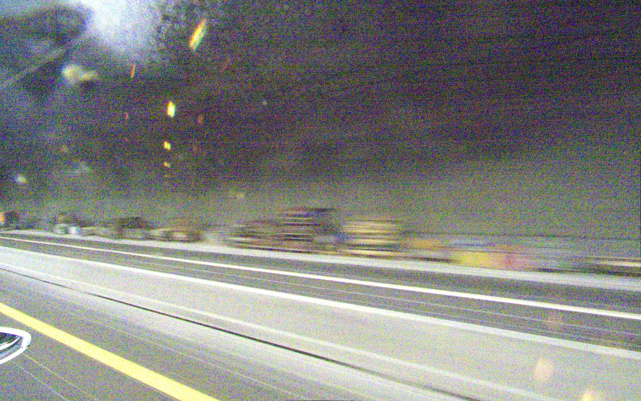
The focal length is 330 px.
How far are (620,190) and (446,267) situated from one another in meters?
4.30

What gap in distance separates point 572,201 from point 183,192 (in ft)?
50.8

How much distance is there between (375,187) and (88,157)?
18318 mm

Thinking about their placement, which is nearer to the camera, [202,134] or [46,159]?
[202,134]

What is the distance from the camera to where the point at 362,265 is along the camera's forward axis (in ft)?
28.8

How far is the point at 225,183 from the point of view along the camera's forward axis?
14.7m

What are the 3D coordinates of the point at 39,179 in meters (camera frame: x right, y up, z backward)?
(-21.59, 2.02, -25.16)

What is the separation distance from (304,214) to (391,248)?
3008 millimetres

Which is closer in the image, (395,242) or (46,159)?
(395,242)

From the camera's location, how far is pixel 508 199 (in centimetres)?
889

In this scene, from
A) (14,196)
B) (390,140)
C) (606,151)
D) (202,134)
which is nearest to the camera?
(606,151)

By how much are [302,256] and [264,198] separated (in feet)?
13.0

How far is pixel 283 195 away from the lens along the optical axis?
13.0 m

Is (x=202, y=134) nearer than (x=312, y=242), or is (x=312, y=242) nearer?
(x=312, y=242)

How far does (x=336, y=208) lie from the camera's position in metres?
11.7

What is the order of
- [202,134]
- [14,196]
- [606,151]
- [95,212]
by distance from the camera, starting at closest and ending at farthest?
[606,151]
[202,134]
[95,212]
[14,196]

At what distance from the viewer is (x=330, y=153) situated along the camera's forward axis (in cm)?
1149

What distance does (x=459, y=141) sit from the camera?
9.25 meters

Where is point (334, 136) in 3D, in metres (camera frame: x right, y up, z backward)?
(0.46, 2.29, -11.12)

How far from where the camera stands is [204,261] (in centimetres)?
948

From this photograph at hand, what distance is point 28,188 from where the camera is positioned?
88.9 ft

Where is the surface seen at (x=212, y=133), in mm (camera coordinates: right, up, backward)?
(-4553, 2932, -13713)

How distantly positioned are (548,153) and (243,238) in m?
9.80
